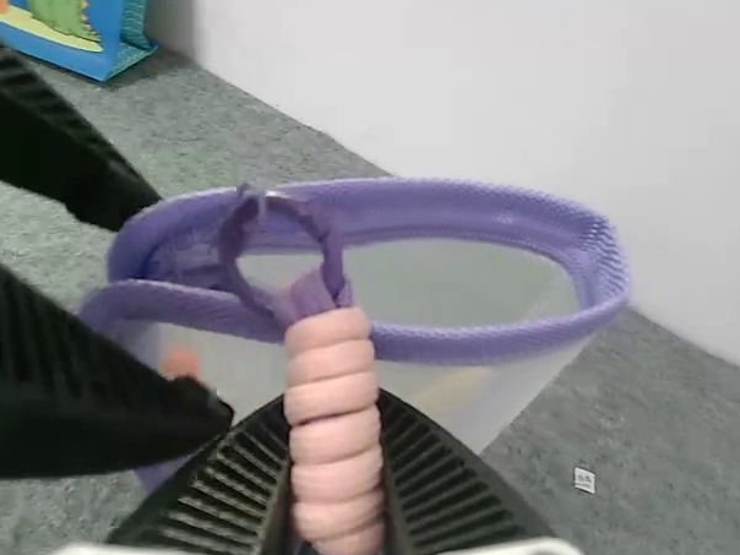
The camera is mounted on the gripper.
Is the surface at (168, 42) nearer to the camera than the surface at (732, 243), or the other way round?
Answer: The surface at (732, 243)
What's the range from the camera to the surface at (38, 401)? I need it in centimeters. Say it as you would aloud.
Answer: Eight centimetres
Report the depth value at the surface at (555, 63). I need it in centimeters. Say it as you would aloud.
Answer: Forty-two centimetres
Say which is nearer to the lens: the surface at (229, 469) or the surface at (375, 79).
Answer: The surface at (229, 469)
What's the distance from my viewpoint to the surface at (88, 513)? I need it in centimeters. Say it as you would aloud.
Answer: Twenty-six centimetres
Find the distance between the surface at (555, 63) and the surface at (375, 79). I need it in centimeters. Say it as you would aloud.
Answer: Fifteen centimetres
